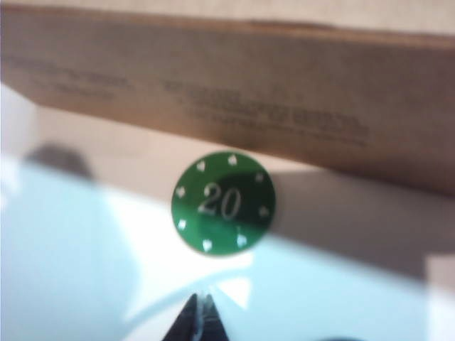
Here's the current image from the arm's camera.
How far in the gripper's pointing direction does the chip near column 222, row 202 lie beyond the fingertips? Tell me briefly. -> 3.0 centimetres forward.
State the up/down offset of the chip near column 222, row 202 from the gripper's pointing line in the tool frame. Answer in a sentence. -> You need 1.1 centimetres up.
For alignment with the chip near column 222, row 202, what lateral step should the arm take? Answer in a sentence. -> It comes to 0.5 centimetres to the right.
